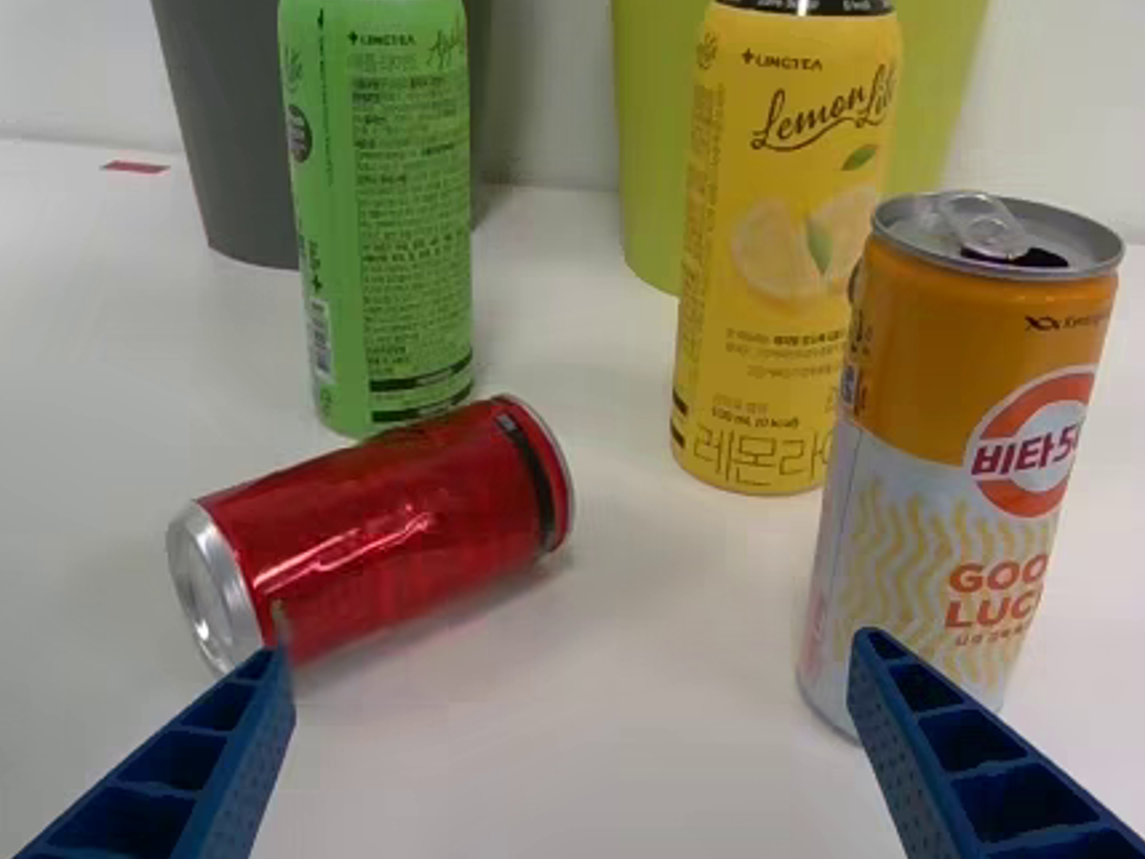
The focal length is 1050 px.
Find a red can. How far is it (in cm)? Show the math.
Pixel: (321, 556)
Edge pixels: (182, 605), (567, 470)
Apparent size = √((567 - 182)² + (605 - 470)²) = 408 px
True size ≈ 11.0 cm
Distance = focal length × true size / apparent size = 1050 × 11.0 / 408 = 28.3 cm
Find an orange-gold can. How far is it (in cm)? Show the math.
Pixel: (970, 358)
Edge pixels: (833, 441), (1061, 496)
Apparent size = √((1061 - 833)² + (496 - 441)²) = 235 px
True size ≈ 5.0 cm
Distance = focal length × true size / apparent size = 1050 × 5.0 / 235 = 22.3 cm
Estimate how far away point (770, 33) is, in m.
0.301
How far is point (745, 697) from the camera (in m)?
0.283
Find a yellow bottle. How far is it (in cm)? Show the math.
Pixel: (796, 81)
Edge pixels: (693, 162), (882, 176)
Apparent size = √((882 - 693)² + (176 - 162)²) = 190 px
True size ≈ 5.9 cm
Distance = focal length × true size / apparent size = 1050 × 5.9 / 190 = 32.6 cm
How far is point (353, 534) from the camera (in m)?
0.269
